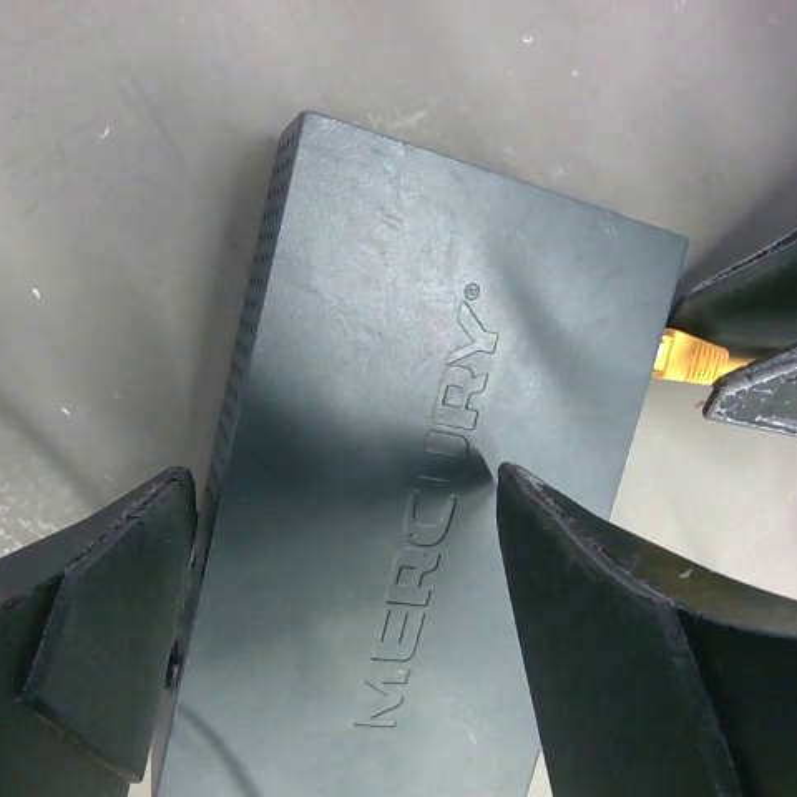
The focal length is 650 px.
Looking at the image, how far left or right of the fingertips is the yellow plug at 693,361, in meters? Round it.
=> Centering the tool tip on the yellow plug at 693,361 calls for a sideways translation of 0.10 m right.
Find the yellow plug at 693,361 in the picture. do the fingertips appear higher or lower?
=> The fingertips are lower in the picture.
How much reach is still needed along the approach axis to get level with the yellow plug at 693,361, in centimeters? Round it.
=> In the pointing direction, the distance still to close between the jaws and the yellow plug at 693,361 is 4 cm.
